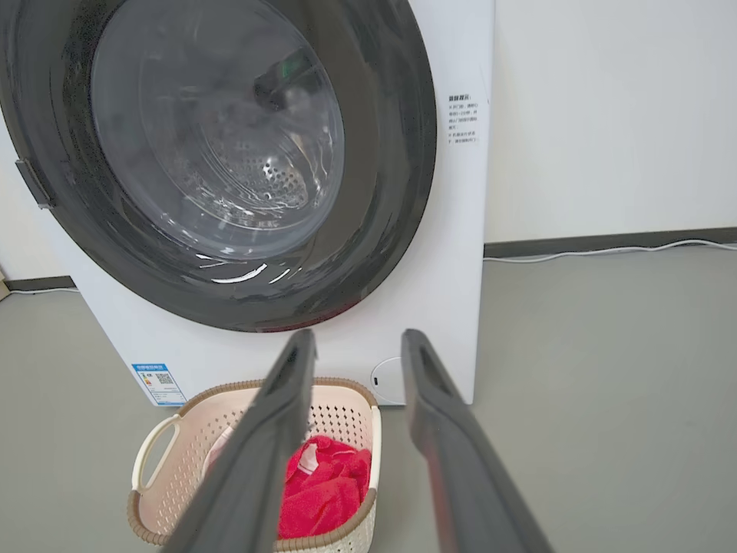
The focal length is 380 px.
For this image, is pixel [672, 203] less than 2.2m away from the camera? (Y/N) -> Y
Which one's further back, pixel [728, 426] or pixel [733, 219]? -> pixel [733, 219]
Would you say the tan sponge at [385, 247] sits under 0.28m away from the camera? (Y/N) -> I can't tell, because I don't see any tan sponge.
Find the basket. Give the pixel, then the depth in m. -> [184, 459], 0.539m
